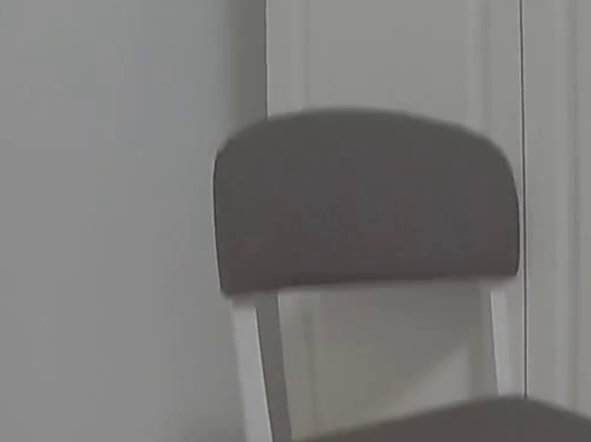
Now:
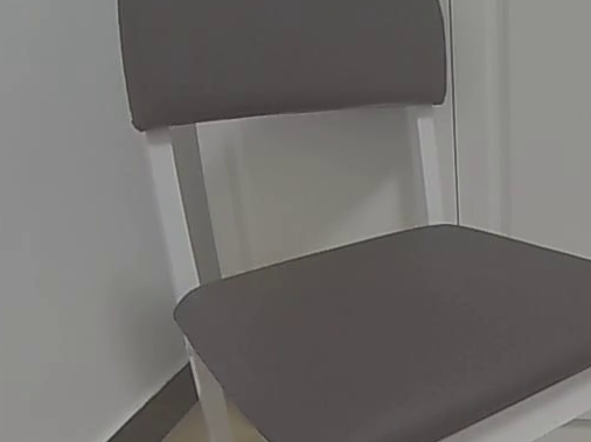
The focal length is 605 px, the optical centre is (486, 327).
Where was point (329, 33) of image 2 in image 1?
[411, 212]
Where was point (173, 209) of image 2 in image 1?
[255, 372]
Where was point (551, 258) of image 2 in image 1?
out of view
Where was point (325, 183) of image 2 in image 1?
[398, 346]
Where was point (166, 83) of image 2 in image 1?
[254, 256]
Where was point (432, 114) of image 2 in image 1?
[505, 287]
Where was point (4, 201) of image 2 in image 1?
[90, 337]
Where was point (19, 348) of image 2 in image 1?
out of view
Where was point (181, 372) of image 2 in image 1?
out of view
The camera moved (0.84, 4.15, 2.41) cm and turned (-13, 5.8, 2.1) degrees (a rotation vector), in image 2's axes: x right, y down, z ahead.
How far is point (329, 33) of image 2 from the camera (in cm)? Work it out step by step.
In image 1: (411, 212)
Lens distortion: too large to triangulate
Depth by eye ~ 62.4 cm
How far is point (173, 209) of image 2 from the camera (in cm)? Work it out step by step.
In image 1: (255, 372)
Lens distortion: too large to triangulate
Depth by eye ~ 58.5 cm
